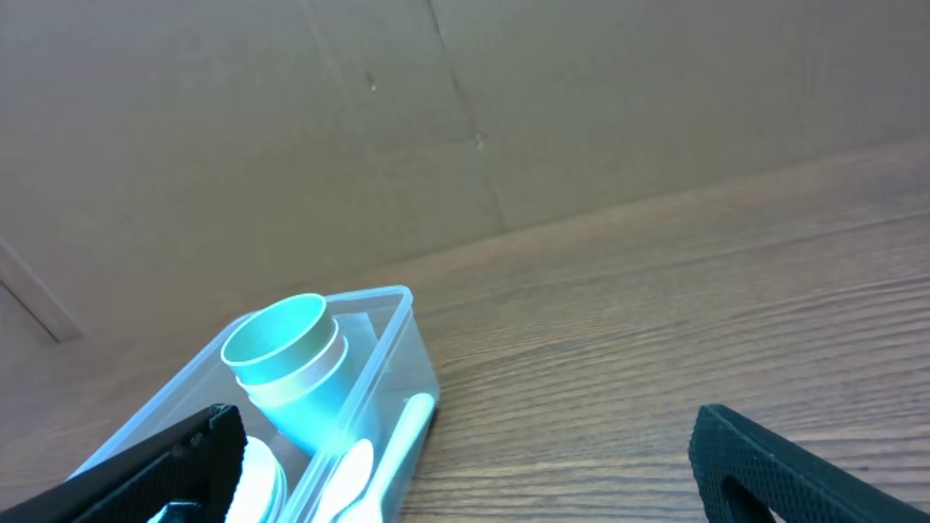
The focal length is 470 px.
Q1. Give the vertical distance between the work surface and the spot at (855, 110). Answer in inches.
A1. 1.6

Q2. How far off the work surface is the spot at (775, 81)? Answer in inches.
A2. 3.8

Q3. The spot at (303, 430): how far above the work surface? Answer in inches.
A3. 2.3

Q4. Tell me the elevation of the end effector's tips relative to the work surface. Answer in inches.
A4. 7.2

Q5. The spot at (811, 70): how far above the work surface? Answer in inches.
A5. 3.8

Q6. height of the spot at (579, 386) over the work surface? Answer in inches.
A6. 0.0

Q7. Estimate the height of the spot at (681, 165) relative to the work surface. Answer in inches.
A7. 1.2

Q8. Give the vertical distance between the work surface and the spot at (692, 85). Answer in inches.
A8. 4.6

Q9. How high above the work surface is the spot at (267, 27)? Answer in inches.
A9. 13.0

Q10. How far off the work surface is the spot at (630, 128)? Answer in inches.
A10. 3.5

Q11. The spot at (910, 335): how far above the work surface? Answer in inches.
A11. 0.0

